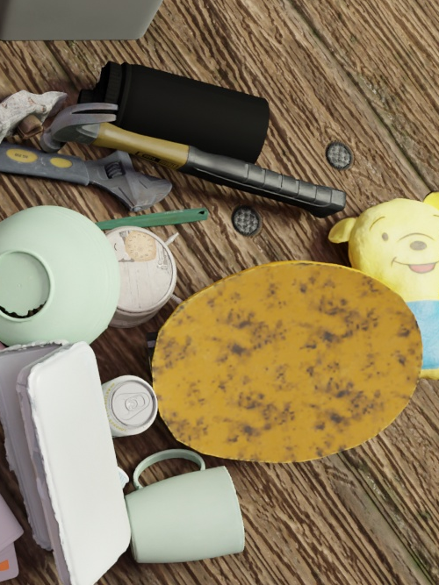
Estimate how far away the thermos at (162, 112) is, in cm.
87.3
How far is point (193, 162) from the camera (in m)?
0.832
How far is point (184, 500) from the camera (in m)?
0.746
